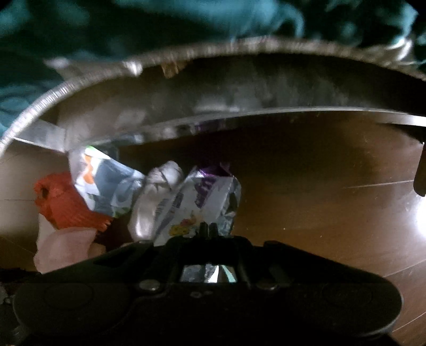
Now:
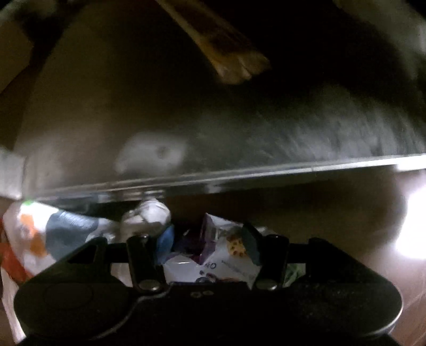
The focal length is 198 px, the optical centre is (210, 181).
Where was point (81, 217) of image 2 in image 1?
[122, 165]
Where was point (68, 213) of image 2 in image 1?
[114, 161]
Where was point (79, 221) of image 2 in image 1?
[118, 166]
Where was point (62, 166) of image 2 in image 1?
[110, 131]
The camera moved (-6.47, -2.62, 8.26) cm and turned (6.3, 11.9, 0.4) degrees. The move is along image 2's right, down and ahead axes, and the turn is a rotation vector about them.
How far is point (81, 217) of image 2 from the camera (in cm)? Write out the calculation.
Match in image 1: (122, 165)
Lens distortion: too large to triangulate
Depth by eye: about 13.3 cm
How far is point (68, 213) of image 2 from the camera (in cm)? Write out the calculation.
Match in image 1: (114, 161)
Lens distortion: too large to triangulate
Depth by eye: about 12.1 cm
